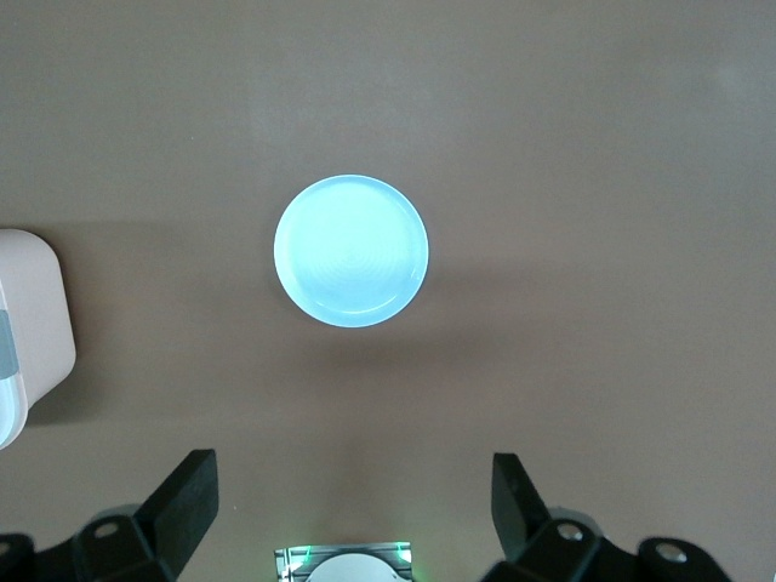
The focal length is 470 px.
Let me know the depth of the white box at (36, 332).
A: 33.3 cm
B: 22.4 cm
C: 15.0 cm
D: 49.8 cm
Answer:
D
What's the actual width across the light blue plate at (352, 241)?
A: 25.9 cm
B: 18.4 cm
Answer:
B
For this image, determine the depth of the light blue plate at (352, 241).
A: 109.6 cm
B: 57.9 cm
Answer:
B
